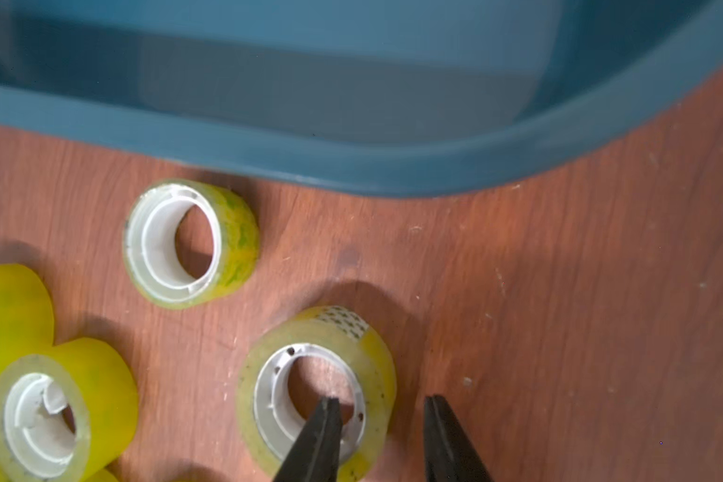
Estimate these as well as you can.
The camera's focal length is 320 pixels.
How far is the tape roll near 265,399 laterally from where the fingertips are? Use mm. Around 39 mm left.
